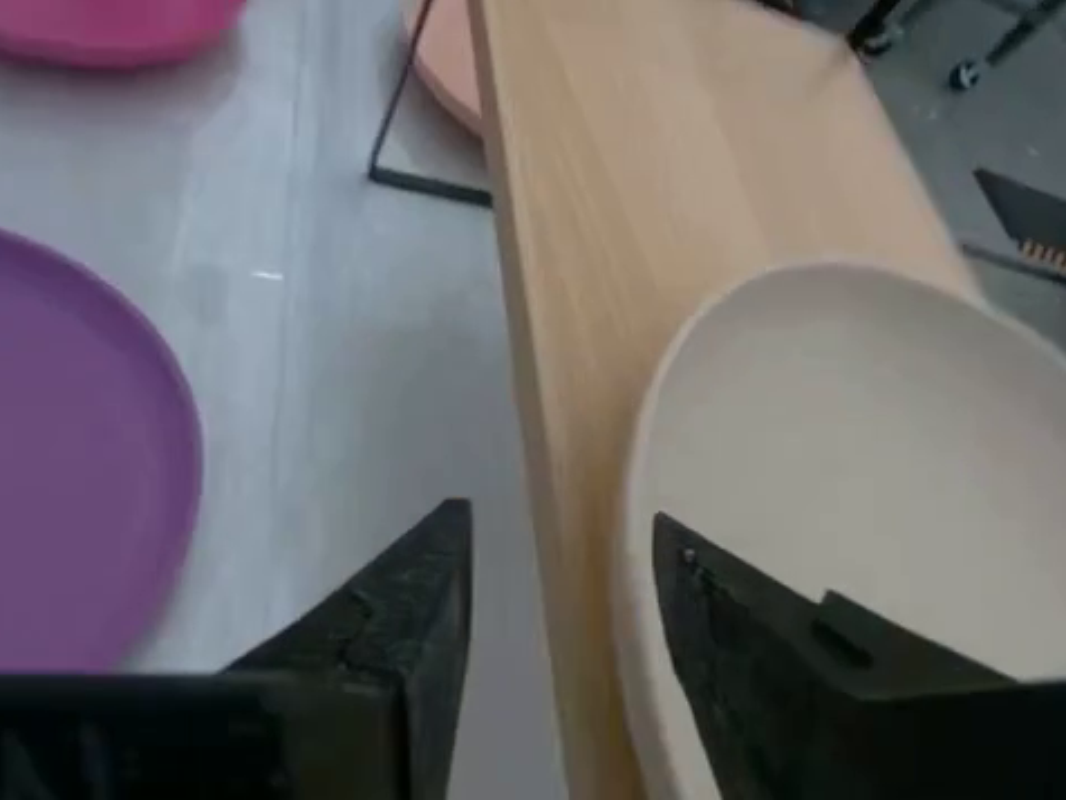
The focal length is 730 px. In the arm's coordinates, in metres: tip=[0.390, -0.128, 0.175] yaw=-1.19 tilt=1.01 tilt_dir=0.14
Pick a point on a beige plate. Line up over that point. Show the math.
Beige plate: pixel (885, 444)
Spot straight below the gripper: (324, 734)
Error right in the image ≈ 0.113 m
Error up in the image ≈ 0.054 m
Image right, in the arm's axes = (cos(yaw), sin(yaw)) = (cos(-1.19), sin(-1.19)) = (0.372, -0.928)
Image up, in the arm's axes = (-sin(yaw), cos(yaw)) = (0.928, 0.372)
Move = error right × image right + error up × image up = 0.113 × (0.372, -0.928) + 0.054 × (0.928, 0.372) = (0.092, -0.085) m
Goal = tip + move = (0.390, -0.128) + (0.092, -0.085) = (0.482, -0.213) m
Length of the move = √(0.092² + (-0.085)²) = 0.125 m
Lined up before moving (within 0.02 m)? 0.125 ≥ 0.02, so no
